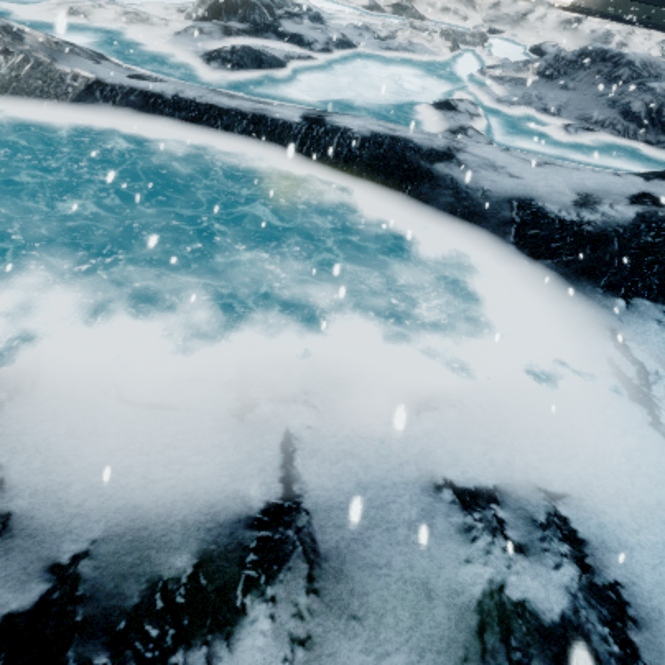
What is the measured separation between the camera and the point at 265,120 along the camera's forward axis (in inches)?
334

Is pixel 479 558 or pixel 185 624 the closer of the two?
pixel 185 624

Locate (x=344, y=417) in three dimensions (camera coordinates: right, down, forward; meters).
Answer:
(0.10, 0.67, 4.41)

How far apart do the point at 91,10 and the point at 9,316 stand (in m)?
11.1

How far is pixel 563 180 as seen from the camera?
856 cm

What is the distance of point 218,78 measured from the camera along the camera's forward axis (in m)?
10.6

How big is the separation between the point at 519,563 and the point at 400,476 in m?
0.93

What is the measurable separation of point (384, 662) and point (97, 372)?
2.99m

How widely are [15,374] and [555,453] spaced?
14.6 feet

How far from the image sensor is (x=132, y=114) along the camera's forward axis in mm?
8154

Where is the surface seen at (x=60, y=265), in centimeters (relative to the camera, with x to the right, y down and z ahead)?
(-290, -73, 551)

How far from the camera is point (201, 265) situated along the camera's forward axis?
235 inches

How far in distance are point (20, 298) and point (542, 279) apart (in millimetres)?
5886

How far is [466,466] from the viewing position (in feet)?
13.9

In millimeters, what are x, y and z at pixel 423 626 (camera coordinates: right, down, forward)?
(502, 1604, 3097)

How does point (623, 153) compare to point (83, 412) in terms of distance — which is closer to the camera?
point (83, 412)

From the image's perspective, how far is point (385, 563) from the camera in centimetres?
338

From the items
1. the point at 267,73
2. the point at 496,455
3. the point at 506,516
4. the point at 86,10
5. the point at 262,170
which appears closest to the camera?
the point at 506,516

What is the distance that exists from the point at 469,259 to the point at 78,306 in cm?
470

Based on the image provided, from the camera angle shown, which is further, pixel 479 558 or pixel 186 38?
pixel 186 38

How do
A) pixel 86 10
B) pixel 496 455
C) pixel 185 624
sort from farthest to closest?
pixel 86 10 > pixel 496 455 > pixel 185 624

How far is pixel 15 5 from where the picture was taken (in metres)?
11.9

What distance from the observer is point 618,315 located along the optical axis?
622 cm
